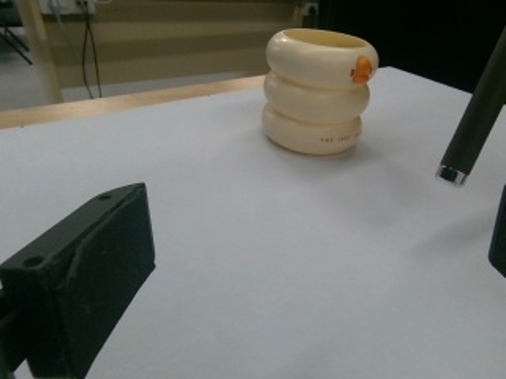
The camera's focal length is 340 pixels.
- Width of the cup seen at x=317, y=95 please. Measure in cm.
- approx. 9.6 centimeters
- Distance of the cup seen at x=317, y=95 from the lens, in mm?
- approx. 295 millimeters
